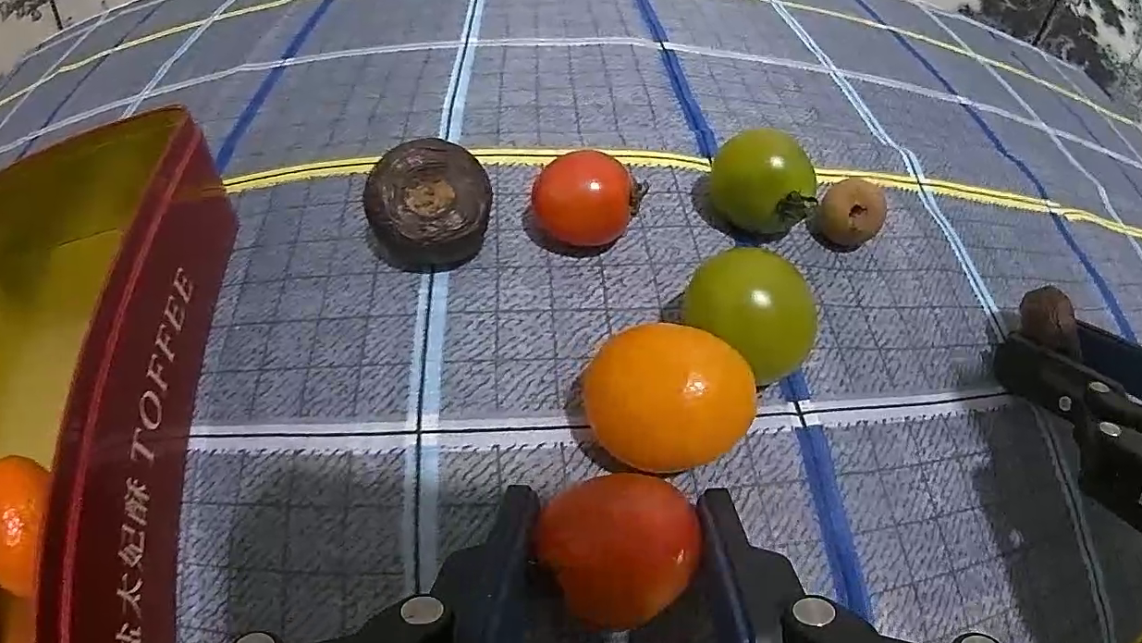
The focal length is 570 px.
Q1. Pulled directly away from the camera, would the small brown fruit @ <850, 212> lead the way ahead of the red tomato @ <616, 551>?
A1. Yes.

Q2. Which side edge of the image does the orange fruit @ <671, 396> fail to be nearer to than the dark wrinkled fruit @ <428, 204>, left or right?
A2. Left.

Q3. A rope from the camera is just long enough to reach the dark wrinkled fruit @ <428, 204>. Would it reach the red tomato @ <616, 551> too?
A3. Yes.

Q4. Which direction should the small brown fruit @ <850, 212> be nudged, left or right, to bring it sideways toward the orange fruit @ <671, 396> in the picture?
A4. Left.

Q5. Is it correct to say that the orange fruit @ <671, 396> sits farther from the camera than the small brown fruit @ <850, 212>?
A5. No.

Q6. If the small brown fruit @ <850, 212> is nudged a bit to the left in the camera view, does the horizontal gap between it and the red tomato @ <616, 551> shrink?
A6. Yes.

